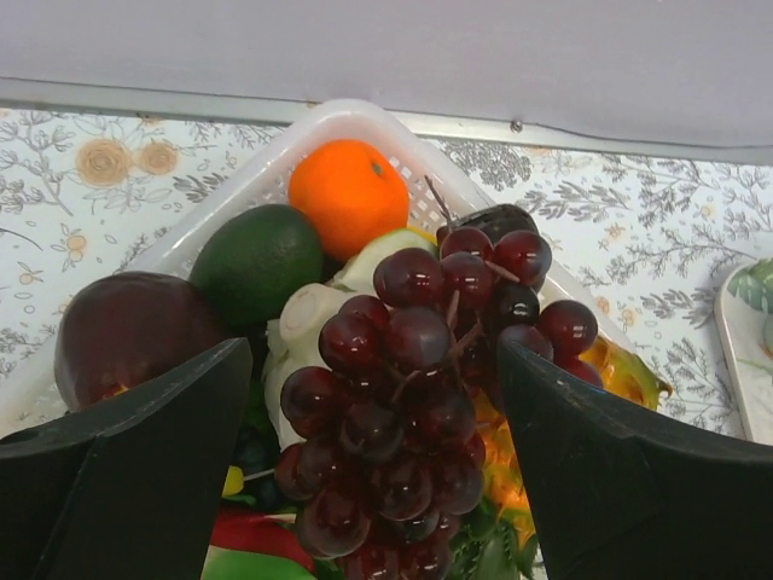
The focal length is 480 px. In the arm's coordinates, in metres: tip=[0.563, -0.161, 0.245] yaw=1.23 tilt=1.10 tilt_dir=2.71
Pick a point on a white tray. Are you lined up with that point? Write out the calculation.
White tray: at (30, 401)
Going straight down, the gripper lands at: (370, 353)
Error right in the picture ~ -0.161 m
Error up in the picture ~ -0.017 m
Picture right, in the arm's axes = (cos(yaw), sin(yaw)) = (cos(1.23), sin(1.23)) = (0.334, 0.942)
Picture up, in the arm's axes = (-sin(yaw), cos(yaw)) = (-0.942, 0.334)
Move = error right * picture right + error up * picture up = -0.161 * (0.334, 0.942) + (-0.017) * (-0.942, 0.334) = (-0.038, -0.157) m
Goal = tip + move = (0.563, -0.161) + (-0.038, -0.157) = (0.525, -0.318) m
Distance to move = sqrt((-0.038)**2 + (-0.157)**2) = 0.162 m
Lined up (within 0.02 m)? 0.162 >= 0.02, so no
